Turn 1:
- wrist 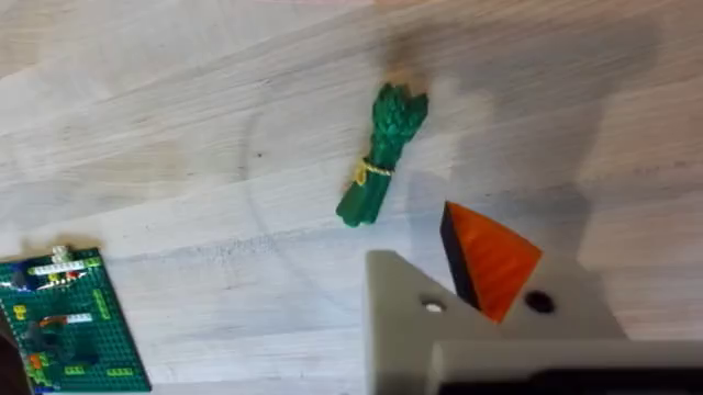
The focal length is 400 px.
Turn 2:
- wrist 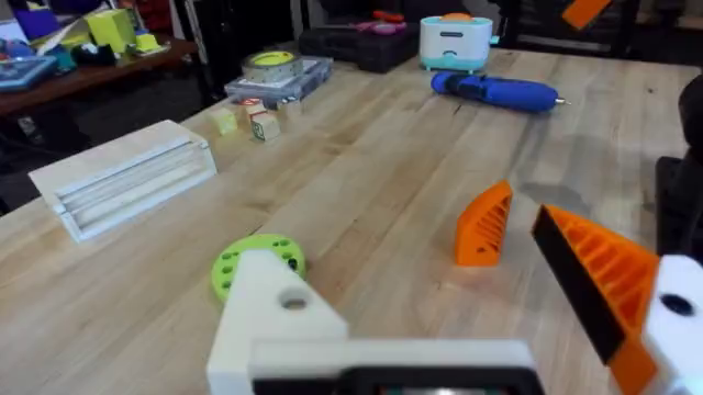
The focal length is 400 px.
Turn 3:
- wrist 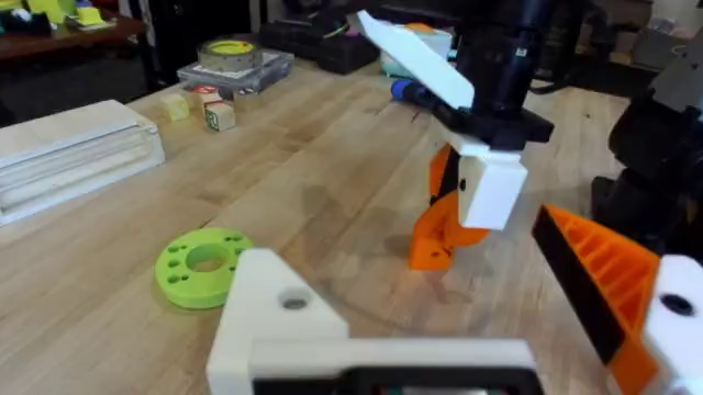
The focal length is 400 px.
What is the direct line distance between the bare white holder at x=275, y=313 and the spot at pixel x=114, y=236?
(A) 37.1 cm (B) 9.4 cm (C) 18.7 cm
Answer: A
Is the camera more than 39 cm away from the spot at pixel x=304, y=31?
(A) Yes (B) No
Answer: A
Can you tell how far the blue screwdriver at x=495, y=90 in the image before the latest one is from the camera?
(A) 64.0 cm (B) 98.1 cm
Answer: A
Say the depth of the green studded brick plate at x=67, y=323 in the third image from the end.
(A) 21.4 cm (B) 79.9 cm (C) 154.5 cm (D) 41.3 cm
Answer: D
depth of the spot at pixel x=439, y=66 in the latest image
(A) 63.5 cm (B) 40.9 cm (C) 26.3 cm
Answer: C
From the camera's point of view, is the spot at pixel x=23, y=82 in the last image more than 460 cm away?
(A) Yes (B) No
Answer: B
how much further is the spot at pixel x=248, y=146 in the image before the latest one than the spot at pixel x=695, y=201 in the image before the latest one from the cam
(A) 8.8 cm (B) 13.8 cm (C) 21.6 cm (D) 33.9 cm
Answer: C
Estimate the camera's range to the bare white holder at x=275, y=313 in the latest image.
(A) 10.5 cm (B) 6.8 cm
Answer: A
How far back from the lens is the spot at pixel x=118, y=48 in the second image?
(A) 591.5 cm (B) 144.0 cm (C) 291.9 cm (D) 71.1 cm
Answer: B
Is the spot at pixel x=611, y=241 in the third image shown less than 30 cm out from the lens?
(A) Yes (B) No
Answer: A
